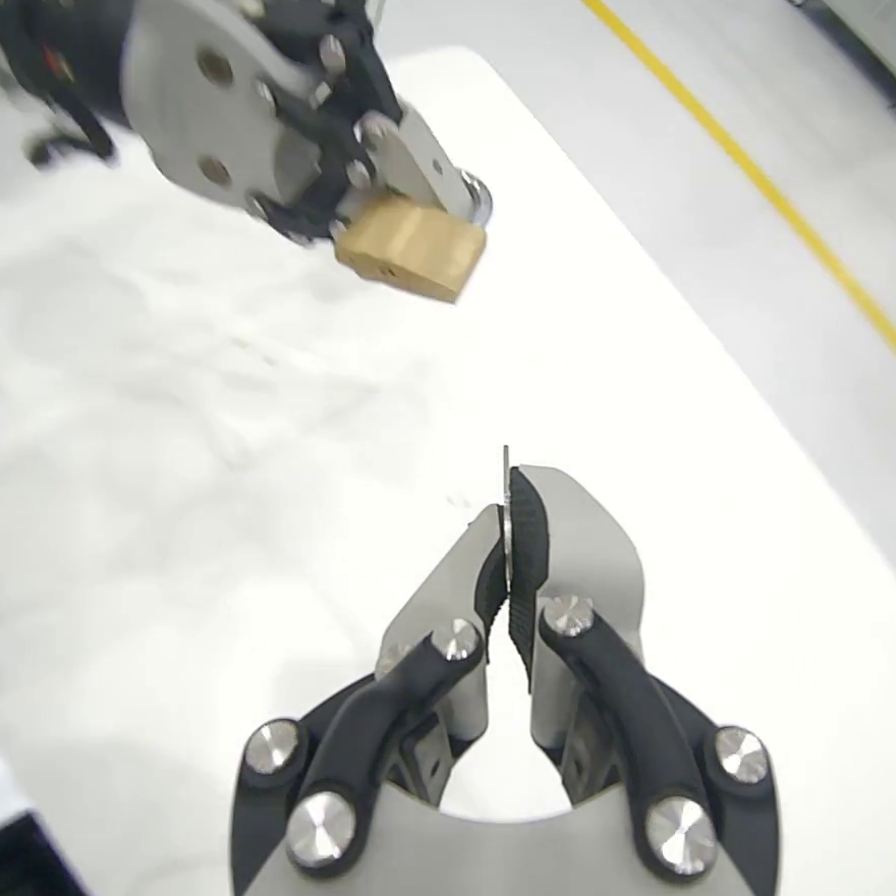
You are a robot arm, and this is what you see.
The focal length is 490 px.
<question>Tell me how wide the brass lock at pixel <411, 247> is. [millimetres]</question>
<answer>29</answer>
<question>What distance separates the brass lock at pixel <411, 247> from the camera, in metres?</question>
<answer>0.16</answer>
